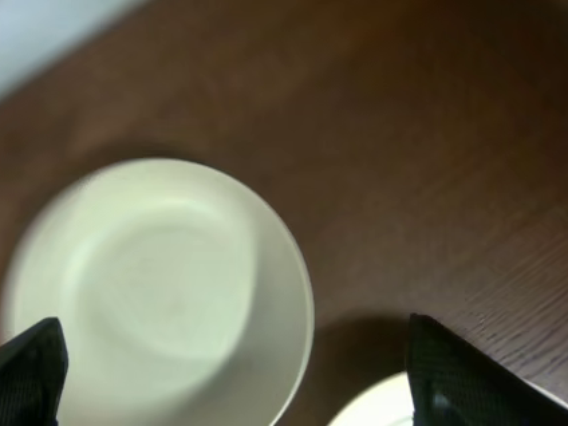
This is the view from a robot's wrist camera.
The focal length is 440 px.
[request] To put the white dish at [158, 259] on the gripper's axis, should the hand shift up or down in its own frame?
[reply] down
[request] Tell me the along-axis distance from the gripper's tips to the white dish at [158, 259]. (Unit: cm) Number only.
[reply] 20.0
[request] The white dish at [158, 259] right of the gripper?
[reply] no
